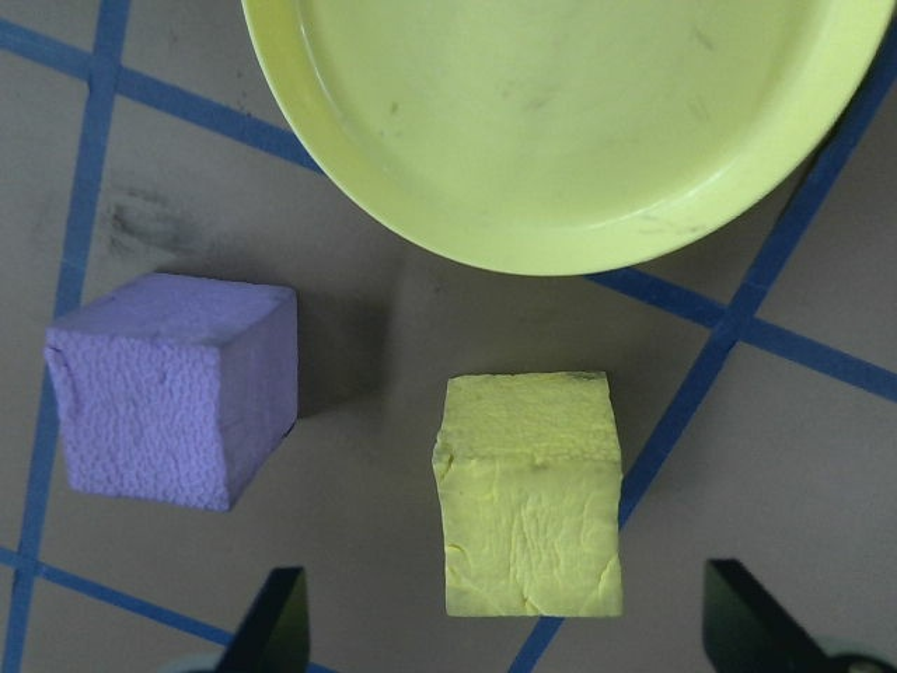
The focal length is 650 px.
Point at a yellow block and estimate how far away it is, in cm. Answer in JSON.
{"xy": [531, 494], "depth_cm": 19.7}
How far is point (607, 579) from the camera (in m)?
0.205
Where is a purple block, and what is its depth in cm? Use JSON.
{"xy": [173, 389], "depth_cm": 19.4}
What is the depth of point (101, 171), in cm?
23.5
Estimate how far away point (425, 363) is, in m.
0.250
